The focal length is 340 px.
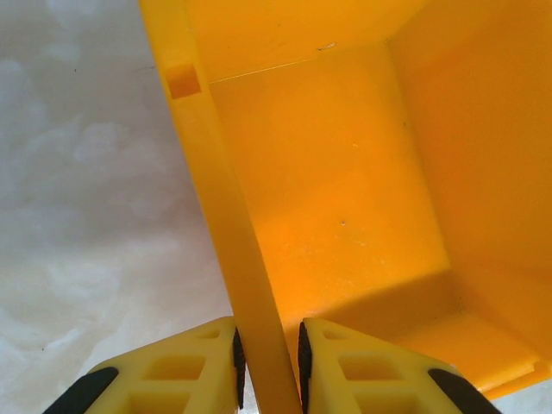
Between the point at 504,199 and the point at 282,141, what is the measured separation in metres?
0.094

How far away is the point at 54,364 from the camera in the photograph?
0.469ft

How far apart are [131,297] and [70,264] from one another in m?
0.029

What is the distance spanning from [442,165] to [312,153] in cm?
6.1

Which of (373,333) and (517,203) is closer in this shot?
(517,203)

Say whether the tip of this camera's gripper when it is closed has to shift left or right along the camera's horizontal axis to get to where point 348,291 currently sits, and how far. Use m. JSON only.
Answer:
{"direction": "right", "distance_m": 0.037}

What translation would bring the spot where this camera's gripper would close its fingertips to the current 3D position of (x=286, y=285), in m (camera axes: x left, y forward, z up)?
(-0.007, 0.063, -0.001)

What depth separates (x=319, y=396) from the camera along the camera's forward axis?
0.213 feet

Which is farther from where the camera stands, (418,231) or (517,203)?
(418,231)

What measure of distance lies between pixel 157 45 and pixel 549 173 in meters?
0.127

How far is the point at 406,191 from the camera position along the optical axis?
6.60 inches

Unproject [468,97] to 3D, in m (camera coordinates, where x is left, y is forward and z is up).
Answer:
(-0.079, 0.133, 0.044)

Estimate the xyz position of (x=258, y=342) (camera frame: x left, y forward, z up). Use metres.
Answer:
(0.003, 0.078, -0.031)

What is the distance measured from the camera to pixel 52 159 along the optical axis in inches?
5.61

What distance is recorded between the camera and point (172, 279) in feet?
0.497

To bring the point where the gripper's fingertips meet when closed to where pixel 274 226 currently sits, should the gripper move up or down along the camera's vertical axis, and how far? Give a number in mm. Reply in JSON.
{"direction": "up", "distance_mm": 27}

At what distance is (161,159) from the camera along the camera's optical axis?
15.1cm

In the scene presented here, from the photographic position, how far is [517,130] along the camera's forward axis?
119 mm

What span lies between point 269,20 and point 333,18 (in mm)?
28

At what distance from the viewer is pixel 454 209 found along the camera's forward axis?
6.24 inches

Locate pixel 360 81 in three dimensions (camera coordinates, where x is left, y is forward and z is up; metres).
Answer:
(-0.044, 0.163, 0.062)

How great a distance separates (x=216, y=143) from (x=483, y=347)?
14.6 cm

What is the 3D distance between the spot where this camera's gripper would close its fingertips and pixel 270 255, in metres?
0.064

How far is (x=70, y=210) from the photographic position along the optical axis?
0.144 m

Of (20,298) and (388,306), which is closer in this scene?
(20,298)
